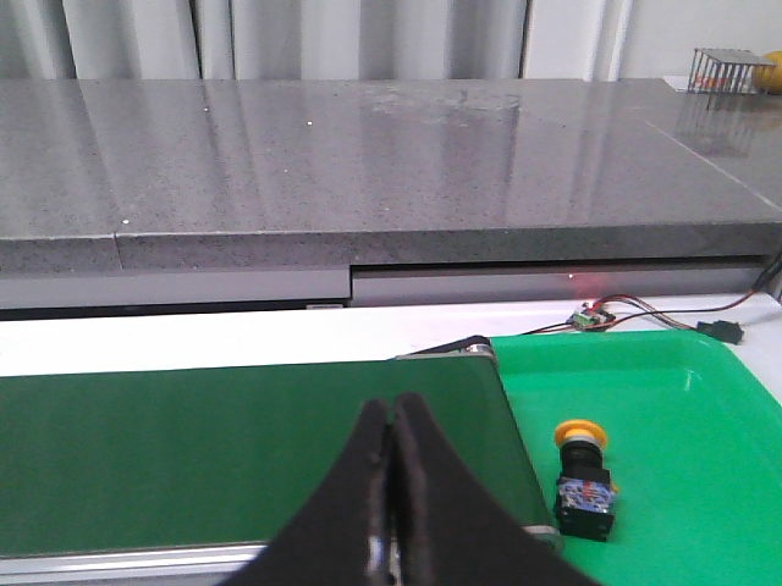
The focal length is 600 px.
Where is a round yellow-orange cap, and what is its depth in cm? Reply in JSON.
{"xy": [571, 427], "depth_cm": 44.4}
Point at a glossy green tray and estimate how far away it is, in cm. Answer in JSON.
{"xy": [693, 426], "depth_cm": 48.5}
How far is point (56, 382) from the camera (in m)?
0.431
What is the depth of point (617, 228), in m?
0.603
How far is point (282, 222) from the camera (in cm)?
60.3
